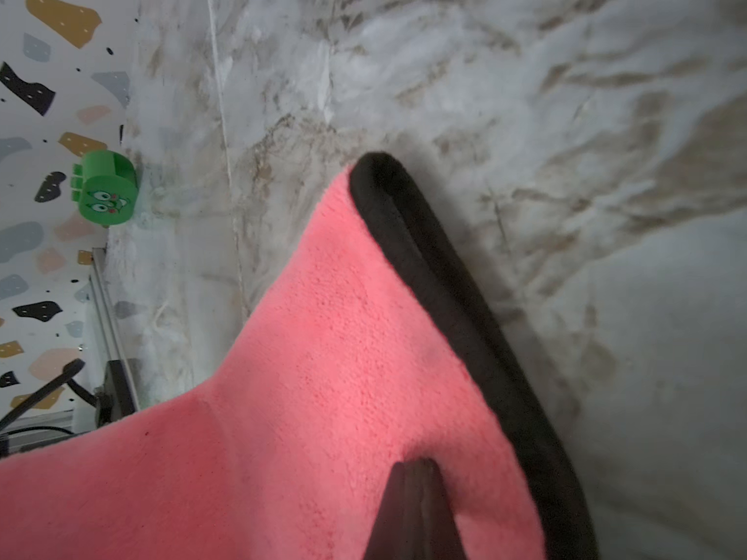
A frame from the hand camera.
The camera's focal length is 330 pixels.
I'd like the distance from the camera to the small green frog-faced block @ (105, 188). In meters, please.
Maybe 0.302 m.
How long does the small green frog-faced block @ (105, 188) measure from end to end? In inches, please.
About 2.7 in.
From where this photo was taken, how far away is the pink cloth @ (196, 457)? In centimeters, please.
Its depth is about 13.9 cm.
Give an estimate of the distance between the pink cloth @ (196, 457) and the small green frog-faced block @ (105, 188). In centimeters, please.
My estimate is 29.5 cm.
